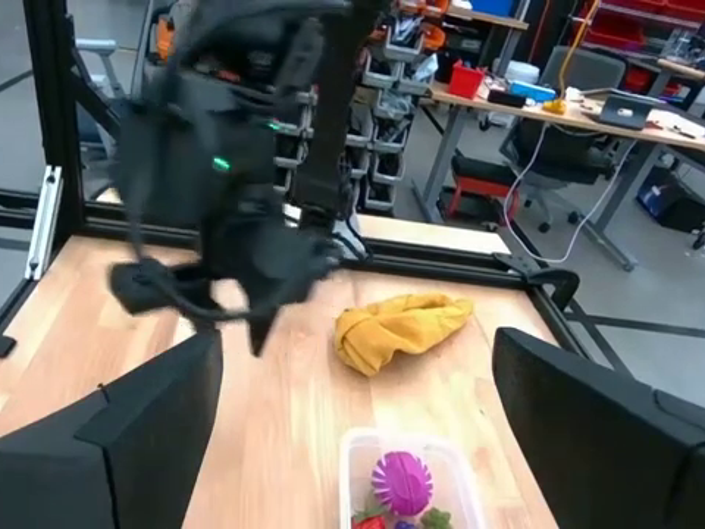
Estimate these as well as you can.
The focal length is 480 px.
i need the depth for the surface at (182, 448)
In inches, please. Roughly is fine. Maybe 3 in.
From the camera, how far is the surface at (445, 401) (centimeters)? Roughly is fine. Approximately 57 cm.
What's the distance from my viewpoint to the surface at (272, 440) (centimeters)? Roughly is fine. I'd estimate 47 cm.
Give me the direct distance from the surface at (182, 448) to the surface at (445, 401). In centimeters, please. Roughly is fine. Just about 53 cm.
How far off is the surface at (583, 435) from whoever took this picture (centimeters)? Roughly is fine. About 8 cm from the camera.
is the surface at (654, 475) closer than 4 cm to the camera No.
